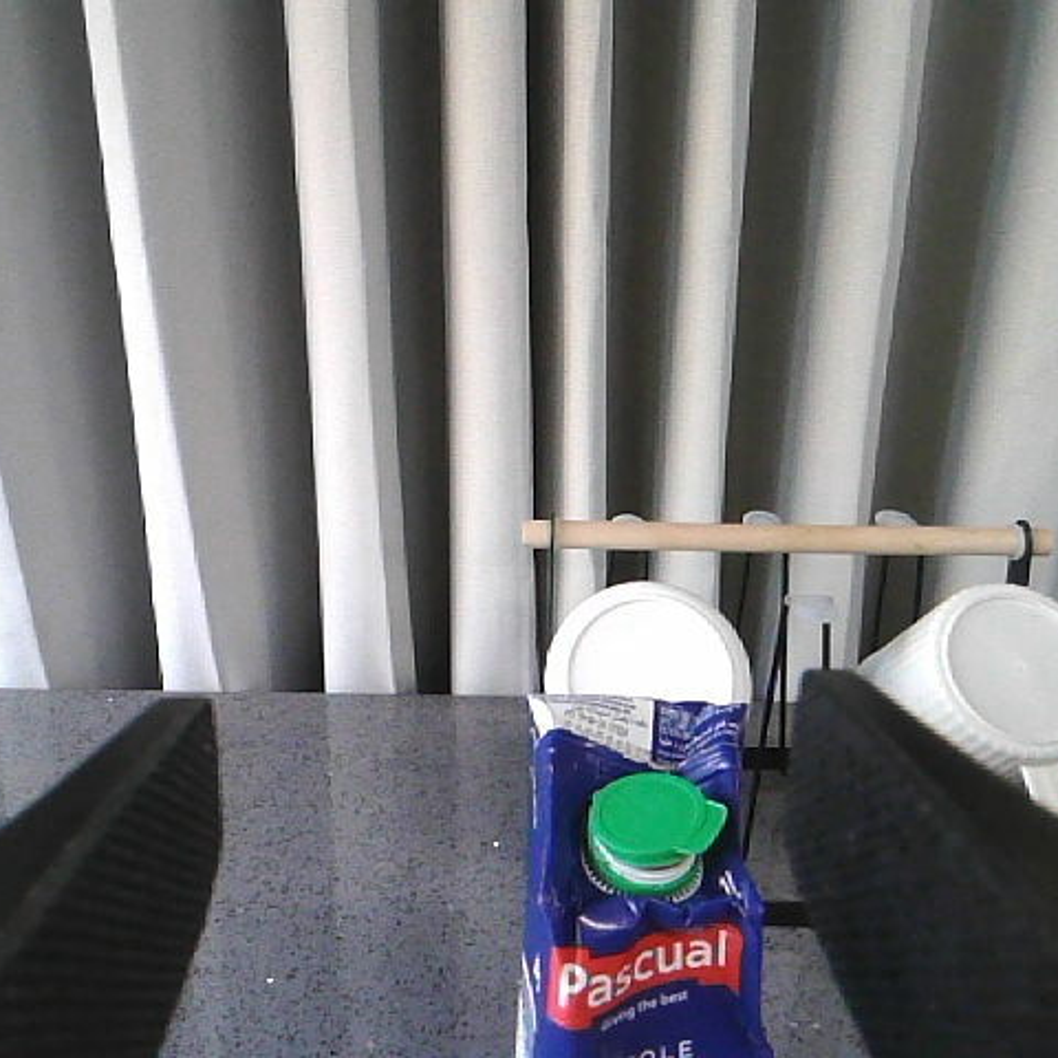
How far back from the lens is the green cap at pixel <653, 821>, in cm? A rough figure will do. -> 28 cm
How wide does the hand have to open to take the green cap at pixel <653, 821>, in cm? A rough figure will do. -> 3 cm
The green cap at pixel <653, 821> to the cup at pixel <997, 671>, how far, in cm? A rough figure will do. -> 23 cm
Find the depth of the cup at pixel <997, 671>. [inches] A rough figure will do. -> 18 in
